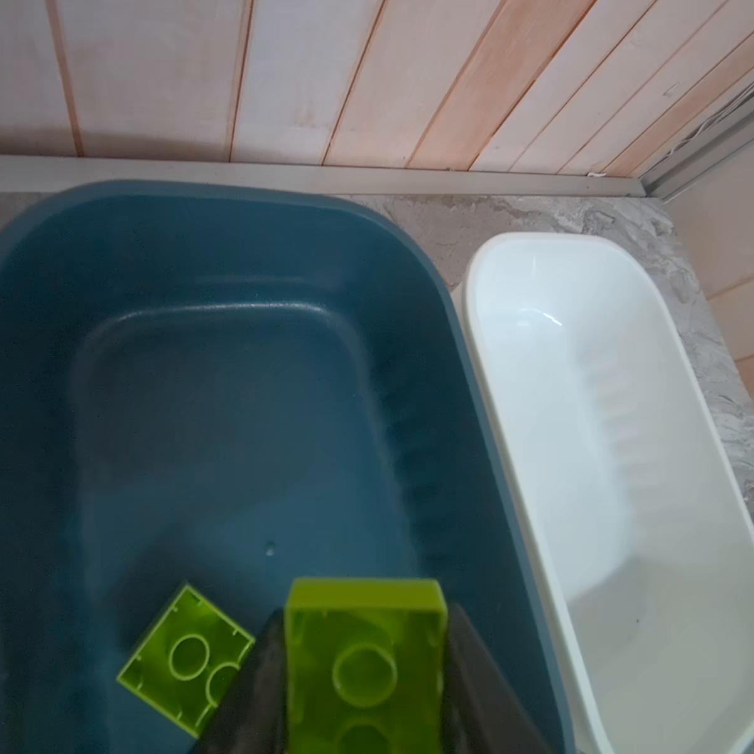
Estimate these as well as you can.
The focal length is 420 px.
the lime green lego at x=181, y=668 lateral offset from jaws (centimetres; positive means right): -6.2
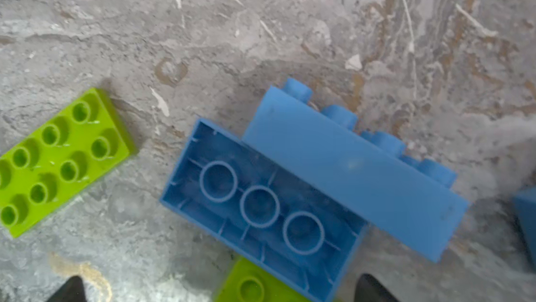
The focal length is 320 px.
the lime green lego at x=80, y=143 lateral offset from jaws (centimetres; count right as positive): -6.3
